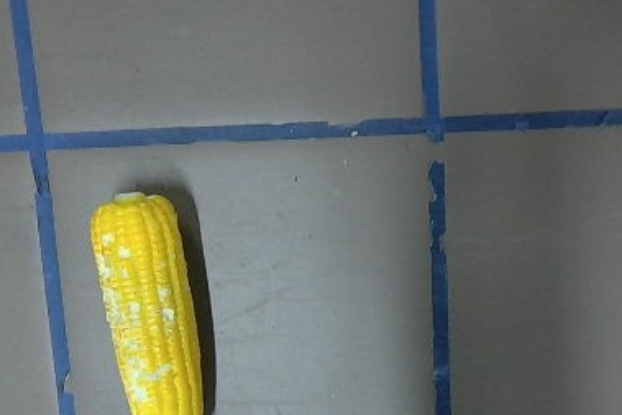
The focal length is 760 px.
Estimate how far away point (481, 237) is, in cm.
46.8
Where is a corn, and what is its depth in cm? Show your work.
Location: (143, 273)
Endpoints: (116, 348), (195, 333)
Size in pixels = √((195 - 116)² + (348 - 333)²) = 80 px
True size ≈ 4.5 cm
Distance = focal length · true size / size in pixels = 760 · 4.5 / 80 = 42.8 cm
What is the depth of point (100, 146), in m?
0.457
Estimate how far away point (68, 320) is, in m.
0.477
